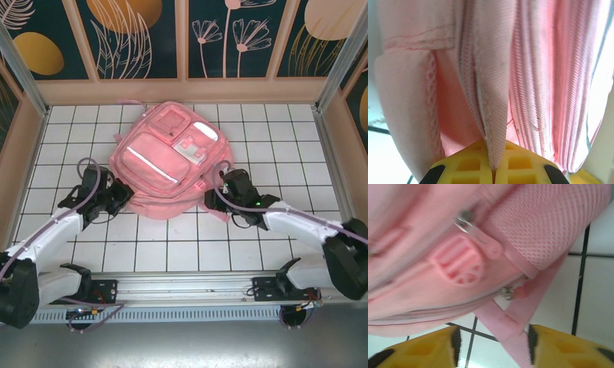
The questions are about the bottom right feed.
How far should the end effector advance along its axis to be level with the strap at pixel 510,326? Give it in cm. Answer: 5.0
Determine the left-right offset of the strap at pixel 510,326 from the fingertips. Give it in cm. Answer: right by 1.8
